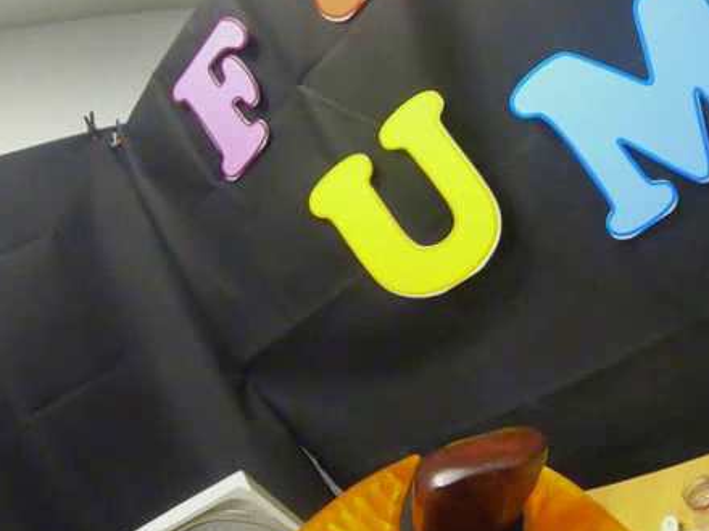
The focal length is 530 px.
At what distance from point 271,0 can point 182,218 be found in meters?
0.566

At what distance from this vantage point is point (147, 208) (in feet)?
3.815

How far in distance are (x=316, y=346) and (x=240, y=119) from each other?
540 mm

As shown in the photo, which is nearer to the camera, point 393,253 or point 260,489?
point 260,489

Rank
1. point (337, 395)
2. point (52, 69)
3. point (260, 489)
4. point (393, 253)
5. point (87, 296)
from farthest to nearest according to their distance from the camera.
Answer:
point (52, 69) > point (87, 296) > point (337, 395) > point (393, 253) > point (260, 489)

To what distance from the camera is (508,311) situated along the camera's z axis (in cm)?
76.0

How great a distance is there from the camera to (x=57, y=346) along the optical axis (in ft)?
4.094

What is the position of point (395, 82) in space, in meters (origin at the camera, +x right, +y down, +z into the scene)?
(0.057, -0.330, 0.781)

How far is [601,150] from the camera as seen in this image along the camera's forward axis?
60.9 cm

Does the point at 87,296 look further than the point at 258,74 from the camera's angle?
Yes

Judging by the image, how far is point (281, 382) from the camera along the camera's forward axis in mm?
1104

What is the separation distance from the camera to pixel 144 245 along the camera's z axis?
3.797ft

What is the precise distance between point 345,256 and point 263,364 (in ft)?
1.221

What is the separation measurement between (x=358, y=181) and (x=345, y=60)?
24.2cm

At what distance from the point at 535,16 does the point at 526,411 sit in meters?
0.693

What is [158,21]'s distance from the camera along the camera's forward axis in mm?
2191

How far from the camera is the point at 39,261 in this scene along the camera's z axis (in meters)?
1.252

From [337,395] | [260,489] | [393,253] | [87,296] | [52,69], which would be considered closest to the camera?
[260,489]

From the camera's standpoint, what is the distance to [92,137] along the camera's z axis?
1209mm

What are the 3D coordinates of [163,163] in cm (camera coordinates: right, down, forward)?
(-46.0, -26.1, 114.7)

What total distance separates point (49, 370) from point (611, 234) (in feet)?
4.685

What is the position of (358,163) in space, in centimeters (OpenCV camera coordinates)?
(0.4, -19.4, 85.6)

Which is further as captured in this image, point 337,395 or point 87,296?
point 87,296
